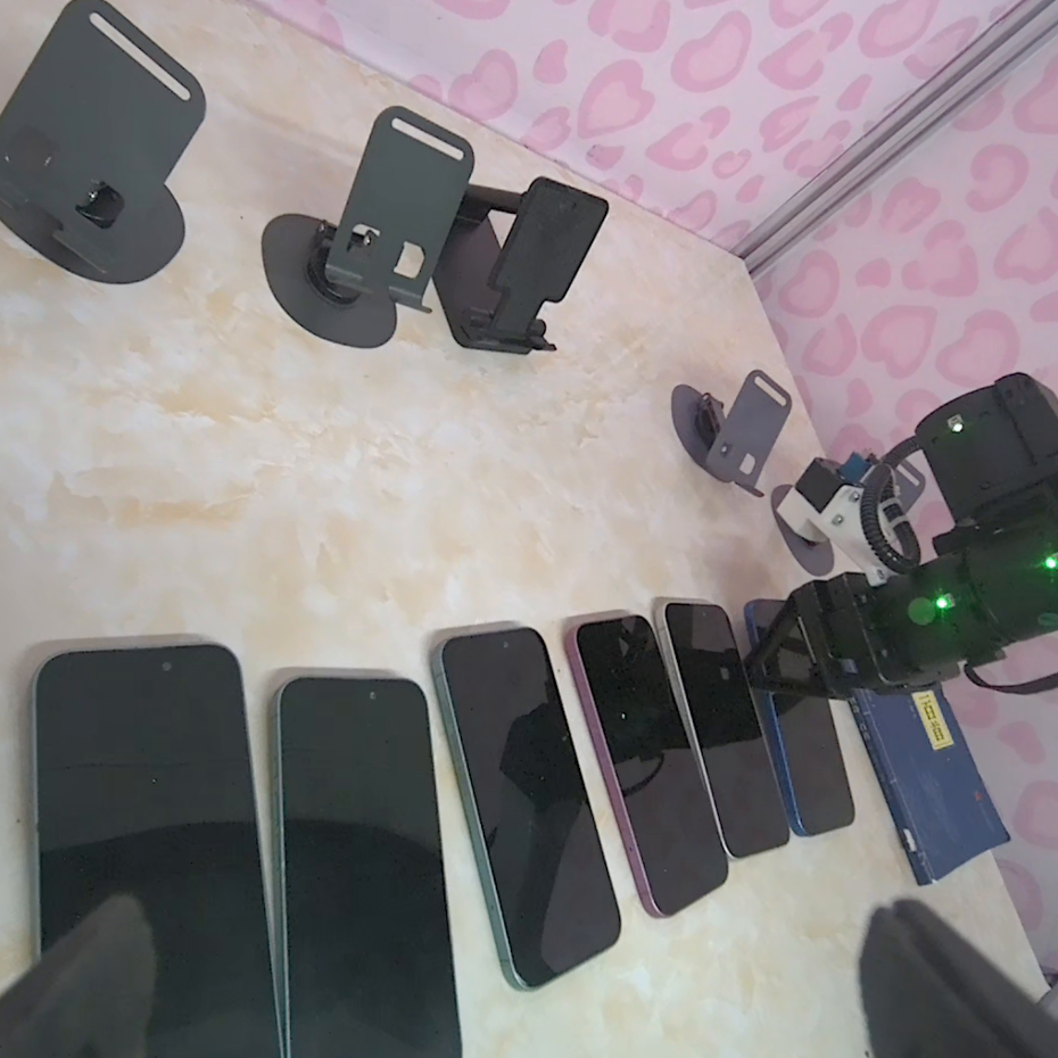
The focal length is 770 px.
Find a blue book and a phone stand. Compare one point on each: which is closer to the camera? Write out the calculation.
Blue book: pixel (940, 803), depth: about 60.3 cm
Phone stand: pixel (91, 134), depth: about 30.7 cm
Comparison: 30.7 < 60.3
Answer: phone stand
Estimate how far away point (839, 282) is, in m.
0.849
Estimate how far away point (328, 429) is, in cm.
39.1
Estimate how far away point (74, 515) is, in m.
0.294
